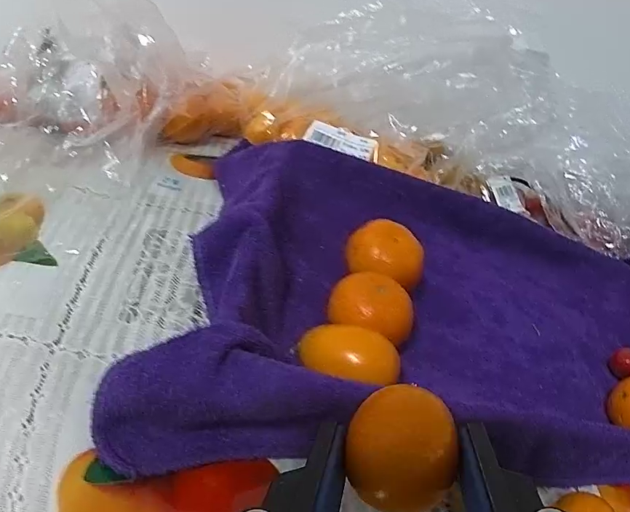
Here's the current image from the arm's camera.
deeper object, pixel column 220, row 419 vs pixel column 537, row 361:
pixel column 537, row 361
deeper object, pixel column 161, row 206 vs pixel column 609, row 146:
pixel column 609, row 146
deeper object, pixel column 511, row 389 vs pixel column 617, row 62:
pixel column 617, row 62
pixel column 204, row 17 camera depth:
38.9 cm
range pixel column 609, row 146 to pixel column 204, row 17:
41.6 cm
